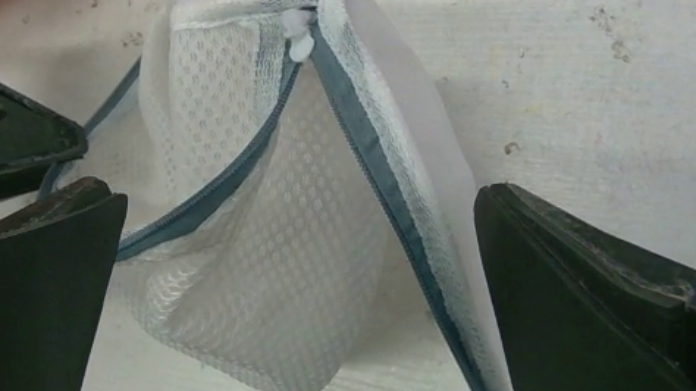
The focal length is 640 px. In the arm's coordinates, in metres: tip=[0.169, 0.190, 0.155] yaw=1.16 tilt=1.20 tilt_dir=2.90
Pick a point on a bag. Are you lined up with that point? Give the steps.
Bag: at (275, 146)
Where the gripper would land, going straight down: (439, 248)
Error right in the picture ≈ -0.015 m
Error up in the picture ≈ 0.017 m
Picture right, in the arm's axes = (cos(yaw), sin(yaw)) = (cos(1.16), sin(1.16)) = (0.399, 0.917)
Picture up, in the arm's axes = (-sin(yaw), cos(yaw)) = (-0.917, 0.399)
Move = error right × picture right + error up × picture up = -0.015 × (0.399, 0.917) + 0.017 × (-0.917, 0.399) = (-0.022, -0.007) m
Target = tip + move = (0.169, 0.190) + (-0.022, -0.007) = (0.147, 0.183) m
Distance to move = √((-0.022)² + (-0.007)²) = 0.023 m
Lined up (within 0.02 m)? 0.023 ≥ 0.02, so no
